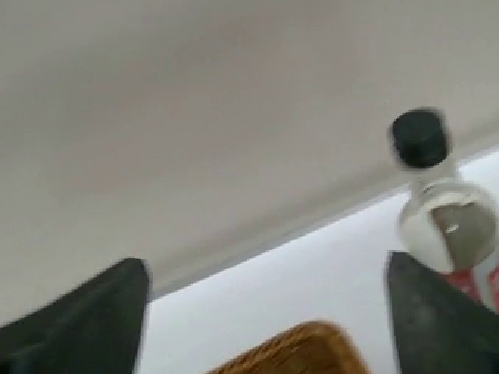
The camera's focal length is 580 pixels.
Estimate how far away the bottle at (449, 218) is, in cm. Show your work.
True size ≈ 6.1 cm
Endpoints: (400, 229), (496, 208)
Size in pixels = √((496 - 400)² + (229 - 208)²) = 98 px
Distance from the camera = focal length · true size / size in pixels = 580 · 6.1 / 98 = 36.1 cm
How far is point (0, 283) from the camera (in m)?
0.667
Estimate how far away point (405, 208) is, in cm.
37.4
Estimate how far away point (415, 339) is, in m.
0.117
